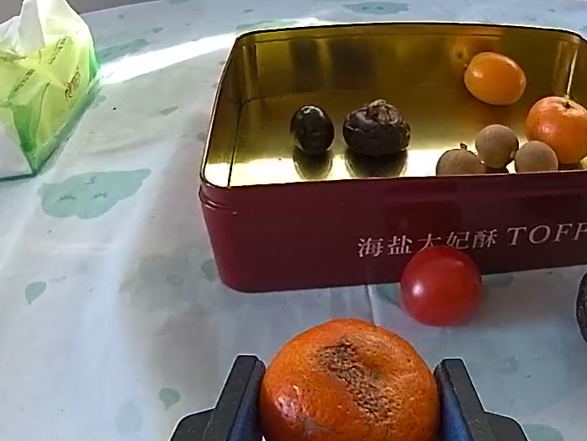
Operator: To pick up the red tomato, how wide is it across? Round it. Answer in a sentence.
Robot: Side to side, the width of the red tomato is about 0.03 meters.
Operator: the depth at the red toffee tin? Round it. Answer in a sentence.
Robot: The red toffee tin is at a depth of 0.20 meters.
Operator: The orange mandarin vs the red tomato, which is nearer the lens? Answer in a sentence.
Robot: Depth-wise, of the orange mandarin and the red tomato, the nearer is the orange mandarin.
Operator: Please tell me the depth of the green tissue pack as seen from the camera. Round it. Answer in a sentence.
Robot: From the viewpoint of this photo, the green tissue pack is 0.27 meters away.
